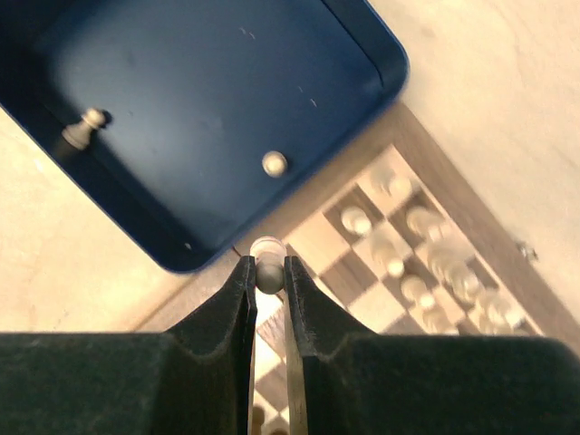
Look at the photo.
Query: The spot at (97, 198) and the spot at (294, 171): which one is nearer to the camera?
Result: Looks like the spot at (97, 198).
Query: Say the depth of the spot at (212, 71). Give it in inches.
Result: It's about 10.4 inches away.
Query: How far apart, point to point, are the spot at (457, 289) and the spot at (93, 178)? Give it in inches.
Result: They're about 9.8 inches apart.
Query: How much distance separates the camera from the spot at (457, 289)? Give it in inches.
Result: 10.7 inches from the camera.
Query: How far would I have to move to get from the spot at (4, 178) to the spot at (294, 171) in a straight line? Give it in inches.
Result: Looks like 8.0 inches.
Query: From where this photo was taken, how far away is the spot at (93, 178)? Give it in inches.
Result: It's about 9.5 inches away.
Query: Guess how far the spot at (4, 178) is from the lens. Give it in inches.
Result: Looks like 10.5 inches.
